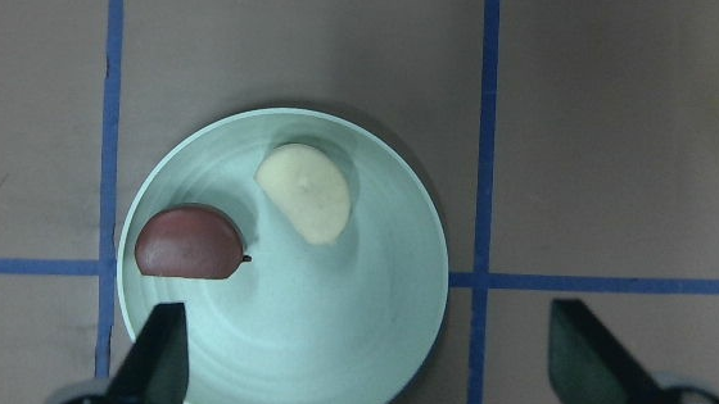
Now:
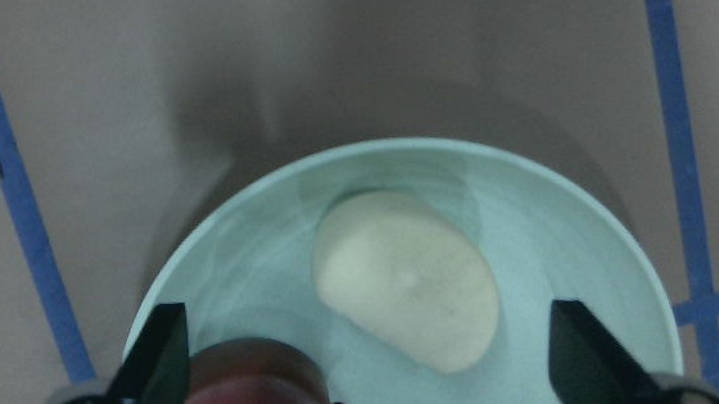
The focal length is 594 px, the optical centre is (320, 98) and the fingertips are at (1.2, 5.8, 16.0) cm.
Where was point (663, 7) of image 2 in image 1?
[491, 94]
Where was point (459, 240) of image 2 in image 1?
[338, 174]
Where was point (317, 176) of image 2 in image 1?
[275, 121]
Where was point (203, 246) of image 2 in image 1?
[201, 142]
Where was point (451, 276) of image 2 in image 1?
[326, 187]
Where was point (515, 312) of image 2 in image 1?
[365, 241]
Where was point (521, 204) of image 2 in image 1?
[383, 177]
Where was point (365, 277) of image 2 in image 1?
[281, 173]
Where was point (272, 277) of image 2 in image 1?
[233, 180]
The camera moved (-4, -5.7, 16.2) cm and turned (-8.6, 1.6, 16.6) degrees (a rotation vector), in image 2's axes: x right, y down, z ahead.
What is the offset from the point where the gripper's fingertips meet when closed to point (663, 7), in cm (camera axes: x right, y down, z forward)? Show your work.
Same point in image 1: (491, 94)
Lens distortion: small
With the camera's turn undone = (491, 94) rotated by (8.6, -1.6, -16.6) degrees = (455, -42)
Disparity in x = 455 - 663 = -208 px
Pixels from centre = 455 - 320 = 135 px
Depth = (focal length * move right - pixels from centre * move ahead) / disparity = (594 * (-4) - 135 * 16.2) / (-208) = (-2376 - 2187) / (-208) = -4563 / (-208) = 21.9 cm
Right of the camera = (x - centre x) * depth / focal length = (663 - 320) * 21.9 / 594 = 12.6 cm
Down from the camera = (y - centre y) * depth / focal length = (7 - 98) * 21.9 / 594 = -3.4 cm
Offset = (right, down, depth) - fingertips = (12.6, -3.4, 21.9) - (1.2, 5.8, 16.0) = (11.4, -9.2, 5.9) cm
Between the fingers? no
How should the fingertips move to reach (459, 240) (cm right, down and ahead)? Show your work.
Same point in image 1: (338, 174)
Lens distortion: small
With the camera's turn undone = (338, 174) rotated by (8.6, -1.6, -16.6) degrees = (330, 80)
Disparity in y = 80 - 240 = -160 px
Pixels from centre = 80 - 98 = -18 px
Depth = (focal length * move down - pixels from centre * move ahead) / disparity = (594 * (-5.7) - (-18) * 16.2) / (-160) = (-3385.8 - (-291.6)) / (-160) = -3094.2 / (-160) = 19.3 cm
Right of the camera = (x - centre x) * depth / focal length = (459 - 320) * 19.3 / 594 = 4.5 cm
Down from the camera = (y - centre y) * depth / focal length = (240 - 98) * 19.3 / 594 = 4.6 cm
Offset = (right, down, depth) - fingertips = (4.5, 4.6, 19.3) - (1.2, 5.8, 16.0) = (3.3, -1.2, 3.3) cm
Between the fingers? no
